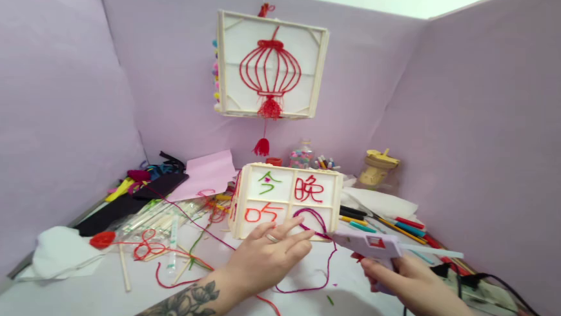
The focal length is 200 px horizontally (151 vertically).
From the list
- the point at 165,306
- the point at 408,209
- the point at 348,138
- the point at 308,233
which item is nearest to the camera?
the point at 165,306

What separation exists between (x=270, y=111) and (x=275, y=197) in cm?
24.0

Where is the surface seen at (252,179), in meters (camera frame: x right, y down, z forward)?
(-0.042, 0.043, 0.303)

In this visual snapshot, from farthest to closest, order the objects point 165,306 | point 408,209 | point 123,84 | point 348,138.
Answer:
point 348,138 > point 123,84 > point 408,209 > point 165,306

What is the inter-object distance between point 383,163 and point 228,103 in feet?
1.470

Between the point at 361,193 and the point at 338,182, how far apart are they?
26.2 centimetres

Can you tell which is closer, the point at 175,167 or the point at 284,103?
the point at 284,103

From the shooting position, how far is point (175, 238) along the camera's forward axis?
352 mm

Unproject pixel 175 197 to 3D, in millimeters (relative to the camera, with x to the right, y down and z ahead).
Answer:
(-257, 127, 471)

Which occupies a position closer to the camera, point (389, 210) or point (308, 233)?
point (308, 233)

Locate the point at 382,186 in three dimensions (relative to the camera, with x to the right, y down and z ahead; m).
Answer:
(0.304, 0.115, 0.606)

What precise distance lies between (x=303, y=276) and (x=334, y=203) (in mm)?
177

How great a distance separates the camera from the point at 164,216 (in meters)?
0.407

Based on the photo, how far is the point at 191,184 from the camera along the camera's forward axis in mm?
547

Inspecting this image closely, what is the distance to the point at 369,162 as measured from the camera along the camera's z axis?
593 mm

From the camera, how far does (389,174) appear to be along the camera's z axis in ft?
1.921

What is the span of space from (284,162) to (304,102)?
0.335 m

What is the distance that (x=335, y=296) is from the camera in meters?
0.284

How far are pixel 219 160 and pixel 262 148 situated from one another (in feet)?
0.584

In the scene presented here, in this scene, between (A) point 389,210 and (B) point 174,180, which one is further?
(B) point 174,180

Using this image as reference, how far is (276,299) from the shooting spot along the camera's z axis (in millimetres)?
267

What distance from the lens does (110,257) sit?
1.021 ft

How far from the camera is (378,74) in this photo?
68.2cm
